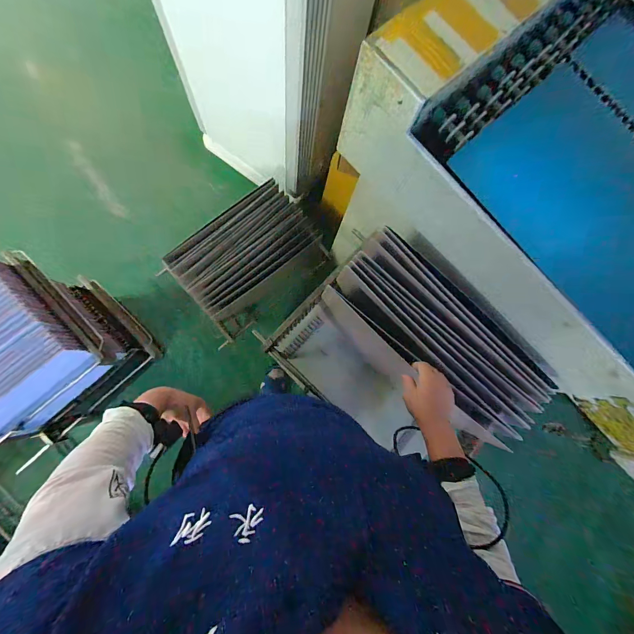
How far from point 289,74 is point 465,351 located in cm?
89.4

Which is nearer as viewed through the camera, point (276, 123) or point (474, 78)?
point (474, 78)

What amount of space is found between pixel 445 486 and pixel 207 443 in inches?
15.67

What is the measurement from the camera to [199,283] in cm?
127.4

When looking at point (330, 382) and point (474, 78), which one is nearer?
point (474, 78)

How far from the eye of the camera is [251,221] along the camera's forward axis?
125.7 cm

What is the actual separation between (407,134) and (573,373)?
2.100 feet

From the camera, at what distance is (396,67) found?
0.510 m

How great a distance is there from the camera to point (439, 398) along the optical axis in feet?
1.933

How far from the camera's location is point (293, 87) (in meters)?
0.931

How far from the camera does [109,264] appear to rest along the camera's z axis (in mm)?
1603

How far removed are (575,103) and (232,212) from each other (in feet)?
3.512

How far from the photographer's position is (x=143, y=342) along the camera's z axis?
1.240 m

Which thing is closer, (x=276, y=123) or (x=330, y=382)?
(x=330, y=382)

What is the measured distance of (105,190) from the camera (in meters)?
1.493

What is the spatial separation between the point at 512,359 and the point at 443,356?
0.160 metres

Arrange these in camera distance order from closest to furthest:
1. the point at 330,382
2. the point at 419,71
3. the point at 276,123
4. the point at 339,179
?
the point at 419,71 → the point at 330,382 → the point at 339,179 → the point at 276,123

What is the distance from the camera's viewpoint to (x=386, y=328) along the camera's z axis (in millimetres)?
696

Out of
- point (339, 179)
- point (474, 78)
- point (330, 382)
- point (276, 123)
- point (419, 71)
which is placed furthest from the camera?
point (276, 123)

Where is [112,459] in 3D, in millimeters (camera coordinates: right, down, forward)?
(-275, 192, 422)

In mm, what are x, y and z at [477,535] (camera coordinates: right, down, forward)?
(221, 300, 430)

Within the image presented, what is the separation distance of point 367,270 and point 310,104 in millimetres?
703

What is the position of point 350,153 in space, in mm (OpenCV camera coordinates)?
(81, -394, 754)
